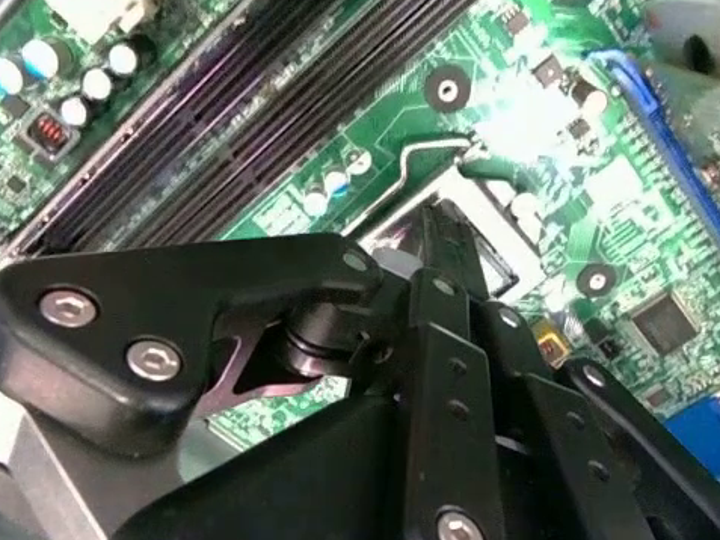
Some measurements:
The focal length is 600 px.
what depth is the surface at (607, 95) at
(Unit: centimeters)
Around 15.3 centimeters

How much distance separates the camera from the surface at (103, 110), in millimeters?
Around 149 millimeters

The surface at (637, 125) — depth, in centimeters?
Around 15.8 centimeters

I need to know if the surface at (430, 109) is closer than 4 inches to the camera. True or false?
False

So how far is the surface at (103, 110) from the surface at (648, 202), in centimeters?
Around 14.8 centimeters

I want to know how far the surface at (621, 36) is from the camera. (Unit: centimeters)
Around 14.8 centimeters

